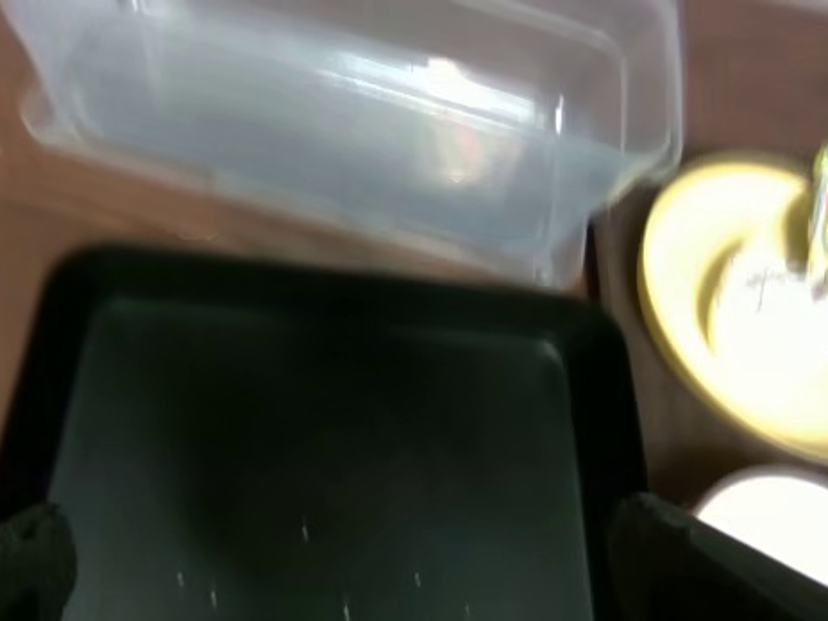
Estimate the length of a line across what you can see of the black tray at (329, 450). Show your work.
True size ≈ 27.2 cm
Opposite edges: (2, 445), (639, 445)
Size in pixels = 639 − 2 = 637 px
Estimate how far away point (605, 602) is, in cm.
26.1
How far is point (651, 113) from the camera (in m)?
0.27
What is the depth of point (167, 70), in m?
0.28
